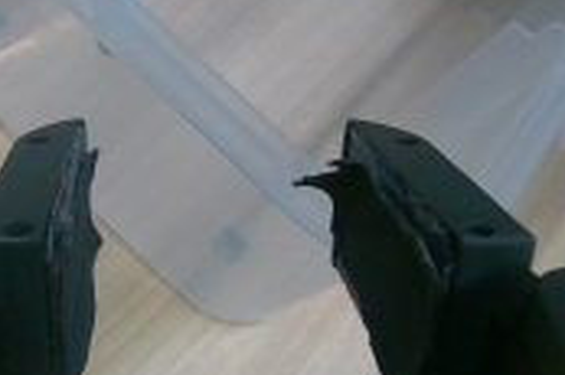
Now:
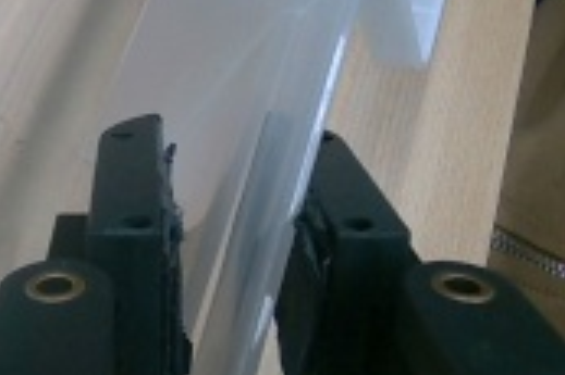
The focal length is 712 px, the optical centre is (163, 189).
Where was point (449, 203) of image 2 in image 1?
out of view
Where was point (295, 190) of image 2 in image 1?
[539, 142]
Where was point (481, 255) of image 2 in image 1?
out of view
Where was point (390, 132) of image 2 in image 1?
[543, 221]
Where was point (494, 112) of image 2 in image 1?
out of view
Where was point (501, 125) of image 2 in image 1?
out of view
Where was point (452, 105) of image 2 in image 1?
out of view
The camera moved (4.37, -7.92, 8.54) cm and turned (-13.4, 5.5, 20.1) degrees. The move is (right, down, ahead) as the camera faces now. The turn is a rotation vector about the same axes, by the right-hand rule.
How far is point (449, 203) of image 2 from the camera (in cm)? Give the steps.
Same point in image 1: out of view, so can't triangulate
Depth ≈ 20.2 cm
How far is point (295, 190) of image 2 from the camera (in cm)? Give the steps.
Same point in image 1: (539, 142)
Lens distortion: small
Corrected for the turn = (539, 142) rotated by (13.4, -5.5, -20.1) degrees = (409, -142)
Parallax in y = -142 - 190 = -332 px
Pixels from centre = -142 - 189 = -331 px
Depth = (focal length · move down - pixels from centre · move ahead) / parallax = (712 · (-7.92) - (-331) · 8.54) / (-332) = (-5639.04 - (-2826.74)) / (-332) = -2812.3 / (-332) = 8.5 cm
